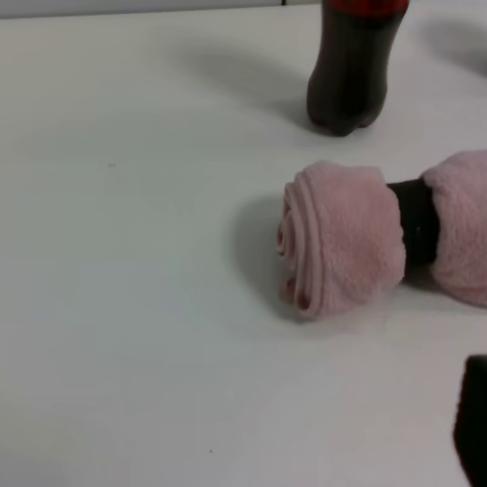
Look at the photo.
Please work out how wide the pink towel seen at (x=339, y=232) is. Round it. Reply in plain English. -> Just about 0.08 metres.
If I'm looking through this camera, how far away is the cola bottle seen at (x=348, y=83)? Round it. Reply in plain English. -> Estimated at 0.46 metres.
Give me the depth of the pink towel seen at (x=339, y=232). Round it. Reply in plain English. -> Maybe 0.36 metres.
